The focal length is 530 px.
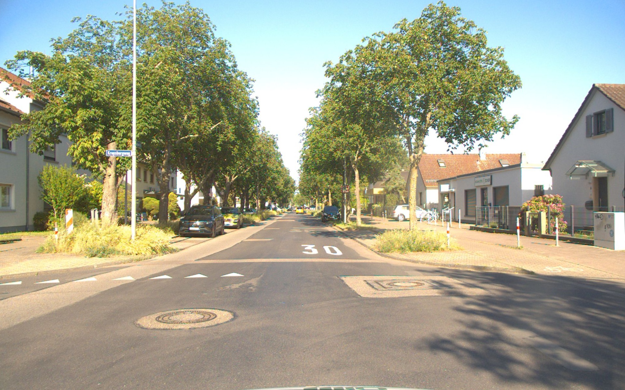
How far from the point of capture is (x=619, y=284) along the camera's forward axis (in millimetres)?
9917

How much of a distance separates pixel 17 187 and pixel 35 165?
2.52 metres

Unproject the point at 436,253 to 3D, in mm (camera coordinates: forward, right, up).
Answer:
(16351, 3686, -1811)

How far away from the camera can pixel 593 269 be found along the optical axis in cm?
1241

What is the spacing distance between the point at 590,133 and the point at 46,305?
72.4ft

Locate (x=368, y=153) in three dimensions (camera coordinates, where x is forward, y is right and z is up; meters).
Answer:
(42.01, 4.03, 2.92)

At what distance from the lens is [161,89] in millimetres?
21004

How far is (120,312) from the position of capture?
7.47 m

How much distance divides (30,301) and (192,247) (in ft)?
40.4

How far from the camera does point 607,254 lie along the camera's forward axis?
14.6 metres

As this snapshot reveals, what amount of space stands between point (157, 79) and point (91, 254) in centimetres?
793

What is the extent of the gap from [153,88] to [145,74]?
90cm

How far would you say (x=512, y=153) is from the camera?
55626 millimetres

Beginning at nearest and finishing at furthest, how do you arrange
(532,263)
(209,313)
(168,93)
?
(209,313), (532,263), (168,93)

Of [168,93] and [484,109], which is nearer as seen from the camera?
[484,109]

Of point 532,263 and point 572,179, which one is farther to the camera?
point 572,179

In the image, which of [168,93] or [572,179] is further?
[572,179]

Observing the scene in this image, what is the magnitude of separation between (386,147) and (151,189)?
32.7 meters

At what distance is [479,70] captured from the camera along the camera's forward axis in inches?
748

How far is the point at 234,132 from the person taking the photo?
34.1m

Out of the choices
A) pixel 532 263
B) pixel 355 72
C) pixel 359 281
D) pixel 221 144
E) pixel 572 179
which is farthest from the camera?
pixel 221 144

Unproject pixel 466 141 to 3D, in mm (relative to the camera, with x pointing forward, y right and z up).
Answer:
(19946, 5669, 1832)

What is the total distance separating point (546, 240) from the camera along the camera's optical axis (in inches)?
783
